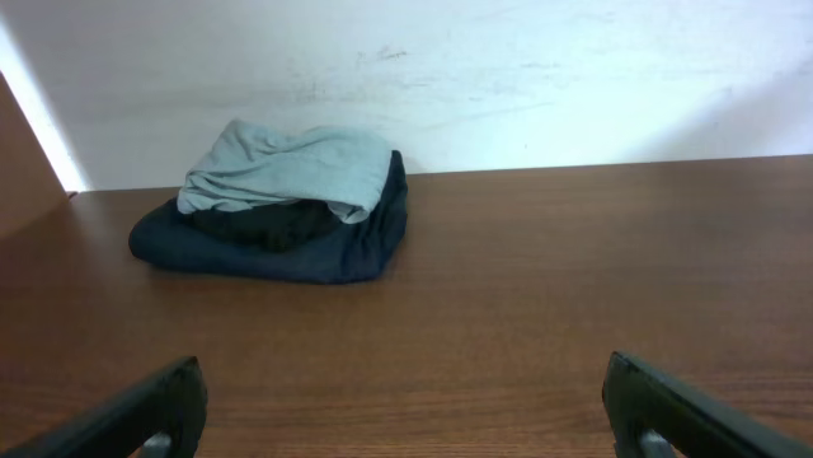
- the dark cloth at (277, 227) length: 0.13m
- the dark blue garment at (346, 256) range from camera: 0.40m
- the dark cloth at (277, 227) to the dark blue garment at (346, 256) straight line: 0.07m
